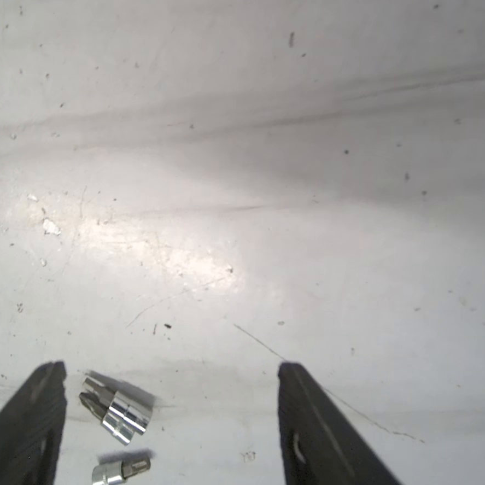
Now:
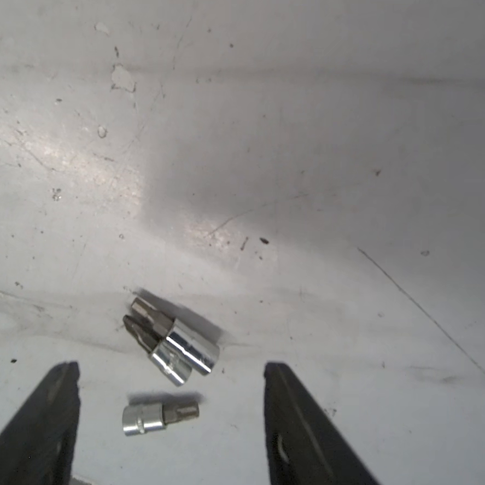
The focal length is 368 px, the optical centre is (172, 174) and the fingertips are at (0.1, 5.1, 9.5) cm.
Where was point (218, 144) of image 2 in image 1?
[121, 262]
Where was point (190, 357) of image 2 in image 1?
[128, 421]
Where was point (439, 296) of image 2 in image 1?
[302, 353]
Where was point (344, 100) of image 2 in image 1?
[196, 225]
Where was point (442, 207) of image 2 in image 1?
[282, 289]
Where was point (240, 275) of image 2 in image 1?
[158, 353]
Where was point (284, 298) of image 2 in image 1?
[192, 367]
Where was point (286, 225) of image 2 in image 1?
[179, 313]
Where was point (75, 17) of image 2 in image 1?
[14, 192]
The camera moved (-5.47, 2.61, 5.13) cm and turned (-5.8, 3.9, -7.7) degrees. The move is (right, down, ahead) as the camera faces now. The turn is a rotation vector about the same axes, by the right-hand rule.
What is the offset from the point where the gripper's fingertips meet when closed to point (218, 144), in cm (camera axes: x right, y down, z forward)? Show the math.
In image 1: (121, 262)
Lens distortion: small
Corrected for the turn = (121, 262) rotated by (5.8, -3.9, 7.7) degrees = (88, 215)
Disparity in x = 88 - 218 = -130 px
Pixels from centre = 88 - 172 = -84 px
Depth = (focal length · move right - pixels from centre · move ahead) / disparity = (368 · (-5.47) - (-84) · 5.13) / (-130) = (-2012.96 - (-430.92)) / (-130) = -1582.04 / (-130) = 12.2 cm
Right of the camera = (x - centre x) · depth / focal length = (218 - 172) · 12.2 / 368 = 1.5 cm
Down from the camera = (y - centre y) · depth / focal length = (144 - 174) · 12.2 / 368 = -1.0 cm
Offset = (right, down, depth) - fingertips = (1.5, -1.0, 12.2) - (0.1, 5.1, 9.5) = (1.4, -6.1, 2.7) cm
Is that point where the fingertips would close? no
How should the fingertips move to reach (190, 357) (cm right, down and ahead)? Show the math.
In image 1: (128, 421)
Lens distortion: small
Corrected for the turn = (128, 421) rotated by (5.8, -3.9, 7.7) degrees = (77, 364)
Disparity in x = 77 - 190 = -113 px
Pixels from centre = 77 - 172 = -95 px
Depth = (focal length · move right - pixels from centre · move ahead) / disparity = (368 · (-5.47) - (-95) · 5.13) / (-113) = (-2012.96 - (-487.35)) / (-113) = -1525.61 / (-113) = 13.5 cm
Right of the camera ≈ 0.6 cm
Down from the camera ≈ 6.3 cm
Offset = (right, down, depth) - fingertips = (0.6, 6.3, 13.5) - (0.1, 5.1, 9.5) = (0.5, 1.2, 4.0) cm
Is that point where the fingertips would close? no
